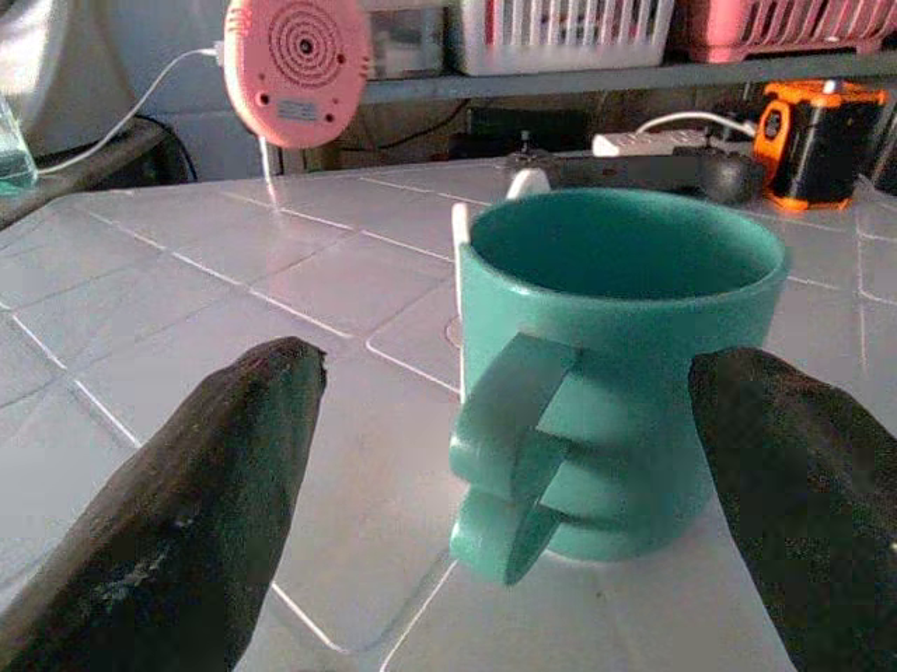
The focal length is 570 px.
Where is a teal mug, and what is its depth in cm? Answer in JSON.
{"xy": [617, 378], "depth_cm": 12.8}
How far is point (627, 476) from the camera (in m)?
0.14
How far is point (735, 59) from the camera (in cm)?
60.5
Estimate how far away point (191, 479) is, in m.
0.06
